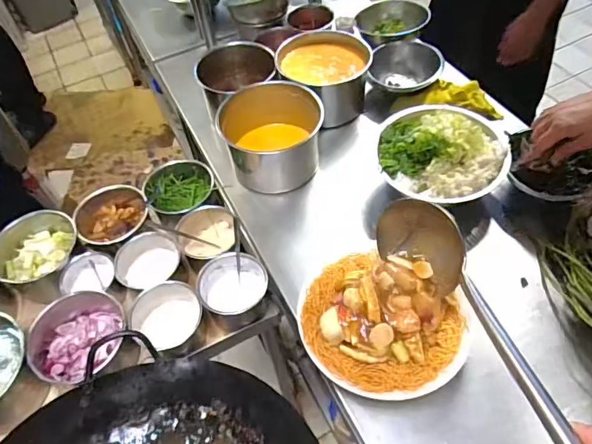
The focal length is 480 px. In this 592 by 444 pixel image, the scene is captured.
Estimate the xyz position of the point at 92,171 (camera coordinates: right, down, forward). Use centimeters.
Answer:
(-88.9, -22.3, 208.6)

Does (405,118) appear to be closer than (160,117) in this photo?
Yes

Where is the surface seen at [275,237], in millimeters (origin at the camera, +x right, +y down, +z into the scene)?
(-39, 30, 889)

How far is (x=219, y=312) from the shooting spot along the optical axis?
2.666 ft

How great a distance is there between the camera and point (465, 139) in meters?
0.810

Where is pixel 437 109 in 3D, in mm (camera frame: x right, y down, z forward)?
(265, -210, 893)

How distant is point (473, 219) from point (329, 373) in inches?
15.59

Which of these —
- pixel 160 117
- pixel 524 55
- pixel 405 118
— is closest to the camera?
pixel 405 118

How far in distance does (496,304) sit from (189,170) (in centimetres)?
63.6

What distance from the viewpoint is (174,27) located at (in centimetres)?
129.5

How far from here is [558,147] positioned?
2.493ft

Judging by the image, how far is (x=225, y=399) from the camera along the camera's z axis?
67.8 cm

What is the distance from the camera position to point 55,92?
2.424 metres

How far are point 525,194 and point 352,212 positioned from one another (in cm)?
30.6

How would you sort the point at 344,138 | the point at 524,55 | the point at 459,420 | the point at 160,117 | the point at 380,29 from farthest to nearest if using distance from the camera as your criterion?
the point at 160,117 > the point at 524,55 > the point at 380,29 > the point at 344,138 > the point at 459,420

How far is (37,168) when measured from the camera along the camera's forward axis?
2.024 metres

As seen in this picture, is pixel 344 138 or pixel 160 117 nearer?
pixel 344 138

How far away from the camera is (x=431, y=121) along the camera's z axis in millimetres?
841

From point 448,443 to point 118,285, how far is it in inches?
24.04

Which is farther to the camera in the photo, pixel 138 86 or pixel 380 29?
pixel 138 86

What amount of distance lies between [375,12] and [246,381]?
906 mm

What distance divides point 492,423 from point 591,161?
1.544ft

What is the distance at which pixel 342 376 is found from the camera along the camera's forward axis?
2.139 feet
